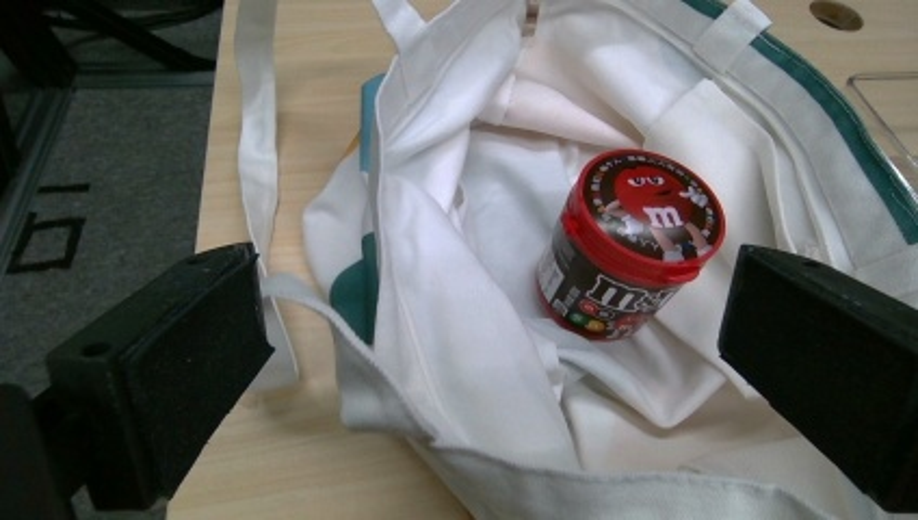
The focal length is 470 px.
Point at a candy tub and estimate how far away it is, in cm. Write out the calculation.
Position in the image: (626, 245)
Opposite edges: (561, 215), (690, 280)
Apparent span = sqrt((690 - 561)^2 + (280 - 215)^2) = 144 px
Actual span ≈ 5.9 cm
Distance from the camera = focal length * actual span / apparent span = 470 * 5.9 / 144 = 19.3 cm
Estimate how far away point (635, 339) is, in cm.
25.0
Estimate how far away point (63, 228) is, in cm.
93.2
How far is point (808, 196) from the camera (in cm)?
22.7
